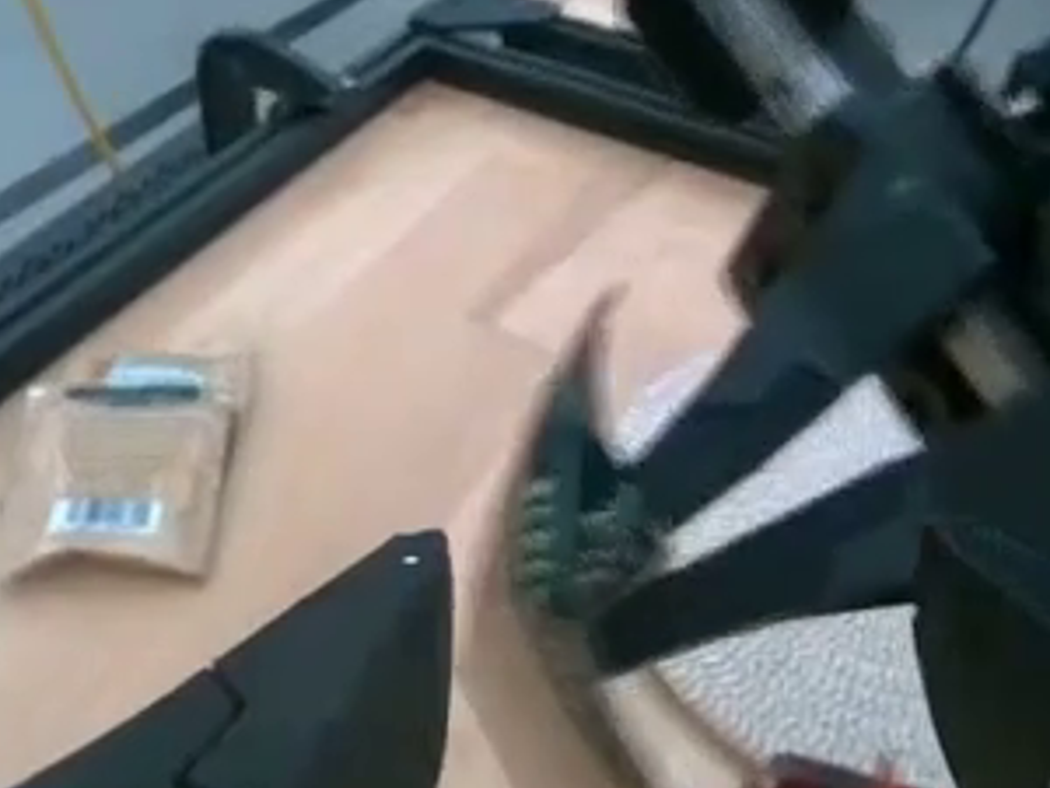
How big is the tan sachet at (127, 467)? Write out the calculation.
Real size: about 6.5 cm
Edges: (19, 467), (225, 467)
Apparent size = 225 - 19 = 206 px
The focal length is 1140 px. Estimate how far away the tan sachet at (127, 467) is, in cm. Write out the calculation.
Distance from the camera = focal length * real size / apparent size = 1140 * 6.5 / 206 = 36.0 cm
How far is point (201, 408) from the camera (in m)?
0.388
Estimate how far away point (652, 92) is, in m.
0.550
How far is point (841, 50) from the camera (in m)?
0.172
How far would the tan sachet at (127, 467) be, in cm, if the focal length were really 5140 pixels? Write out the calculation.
Distance from the camera = focal length * real size / apparent size = 5140 * 6.5 / 206 = 162.2 cm
